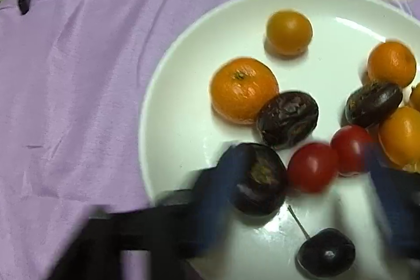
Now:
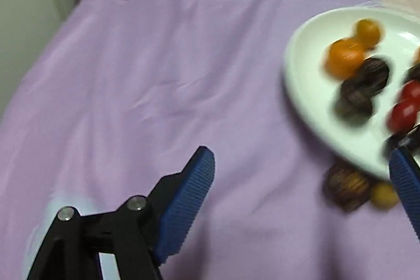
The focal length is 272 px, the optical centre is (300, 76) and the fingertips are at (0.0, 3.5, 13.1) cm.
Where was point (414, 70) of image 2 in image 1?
[363, 101]
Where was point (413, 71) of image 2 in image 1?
[362, 103]
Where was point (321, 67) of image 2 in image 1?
[208, 106]
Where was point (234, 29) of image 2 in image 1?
[110, 44]
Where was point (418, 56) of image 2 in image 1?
[372, 70]
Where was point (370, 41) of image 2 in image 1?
[292, 45]
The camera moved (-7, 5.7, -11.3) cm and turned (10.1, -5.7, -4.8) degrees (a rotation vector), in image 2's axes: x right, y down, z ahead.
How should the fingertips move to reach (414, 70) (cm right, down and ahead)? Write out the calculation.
Same point in image 1: (363, 101)
Lens distortion: small
Without the rotation = (363, 101) rotated by (-10.1, 5.7, 4.8) degrees = (391, 159)
Disparity in y = 159 - 70 = 89 px
Pixels from centre = 159 - 76 = 83 px
Depth = (focal length · move down - pixels from centre · move ahead) / disparity = (272 · 5.7 - 83 · (-11.3)) / 89 = (1550.4 - (-937.9)) / 89 = 2488.3 / 89 = 28.0 cm
Right of the camera ≈ 12.4 cm
Down from the camera ≈ -0.6 cm
From the fingertips = (right, down, depth) - fingertips = (12.4, -0.6, 28.0) - (0.0, 3.5, 13.1) = (12.4, -4.1, 14.9) cm
Between the fingers? no
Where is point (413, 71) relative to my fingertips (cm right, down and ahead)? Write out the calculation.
Same point in image 1: (362, 103)
Lens distortion: small
Without the rotation = (362, 103) rotated by (-10.1, 5.7, 4.8) degrees = (389, 161)
Disparity in y = 161 - 71 = 90 px
Pixels from centre = 161 - 76 = 85 px
Depth = (focal length · move down - pixels from centre · move ahead) / disparity = (272 · 5.7 - 85 · (-11.3)) / 90 = (1550.4 - (-960.5)) / 90 = 2510.9 / 90 = 27.9 cm
Right of the camera ≈ 12.3 cm
Down from the camera ≈ -0.5 cm
From the fingertips = (right, down, depth) - fingertips = (12.3, -0.5, 27.9) - (0.0, 3.5, 13.1) = (12.3, -4.0, 14.8) cm
Between the fingers? no
